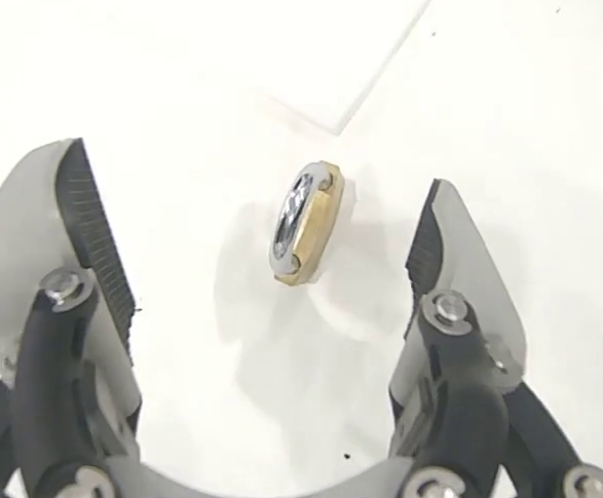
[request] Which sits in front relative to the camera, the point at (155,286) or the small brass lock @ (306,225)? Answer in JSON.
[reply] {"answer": "small brass lock @ (306,225)"}
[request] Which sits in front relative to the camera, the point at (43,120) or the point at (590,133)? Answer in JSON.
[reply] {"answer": "point at (590,133)"}
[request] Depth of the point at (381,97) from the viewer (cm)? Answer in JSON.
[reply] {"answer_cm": 19.8}
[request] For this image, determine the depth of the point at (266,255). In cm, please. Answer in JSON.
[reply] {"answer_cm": 20.4}
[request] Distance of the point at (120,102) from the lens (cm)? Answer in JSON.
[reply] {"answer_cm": 21.4}
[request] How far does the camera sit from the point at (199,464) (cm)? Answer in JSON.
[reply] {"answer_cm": 20.8}
